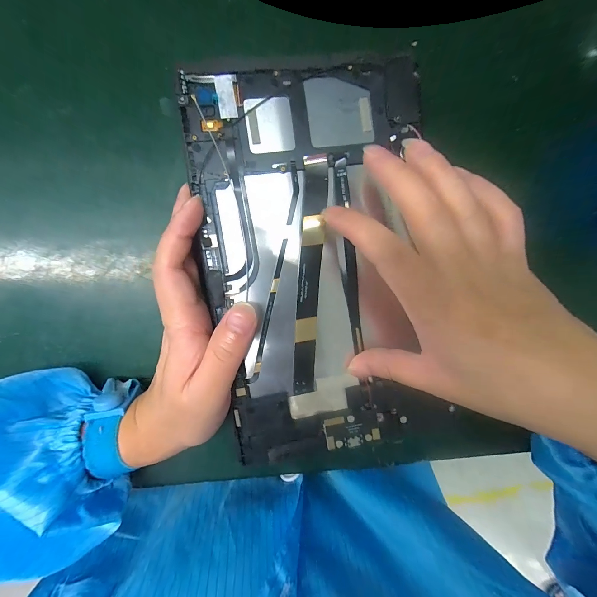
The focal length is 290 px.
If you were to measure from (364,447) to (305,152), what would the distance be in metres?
0.24

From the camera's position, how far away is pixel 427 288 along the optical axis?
0.14m

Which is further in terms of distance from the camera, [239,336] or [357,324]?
[357,324]

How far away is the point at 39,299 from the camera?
21.2 centimetres

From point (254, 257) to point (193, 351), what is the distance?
0.07 meters

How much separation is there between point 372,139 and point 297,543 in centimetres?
27.2

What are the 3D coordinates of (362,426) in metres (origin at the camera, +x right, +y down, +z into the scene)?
(0.043, 0.086, 0.195)

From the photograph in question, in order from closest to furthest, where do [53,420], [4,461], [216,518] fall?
1. [4,461]
2. [53,420]
3. [216,518]

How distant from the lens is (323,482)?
9.81 inches

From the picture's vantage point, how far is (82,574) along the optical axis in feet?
0.62

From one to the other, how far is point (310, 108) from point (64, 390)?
0.24m

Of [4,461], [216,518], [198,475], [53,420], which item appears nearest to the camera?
[4,461]

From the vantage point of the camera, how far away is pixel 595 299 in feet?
1.50

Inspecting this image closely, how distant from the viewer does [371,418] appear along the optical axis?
196 mm

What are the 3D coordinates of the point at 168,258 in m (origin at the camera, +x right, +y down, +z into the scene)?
(-0.070, -0.022, 0.158)

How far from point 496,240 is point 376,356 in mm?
91

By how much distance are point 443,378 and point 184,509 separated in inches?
9.05

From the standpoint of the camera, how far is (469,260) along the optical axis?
14.8 cm

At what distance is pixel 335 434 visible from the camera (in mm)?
194

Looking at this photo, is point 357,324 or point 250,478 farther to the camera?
point 250,478

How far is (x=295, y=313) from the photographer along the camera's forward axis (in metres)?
0.19

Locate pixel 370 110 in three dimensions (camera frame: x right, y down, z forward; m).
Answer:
(0.046, -0.120, 0.186)

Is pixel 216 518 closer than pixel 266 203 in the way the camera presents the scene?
No
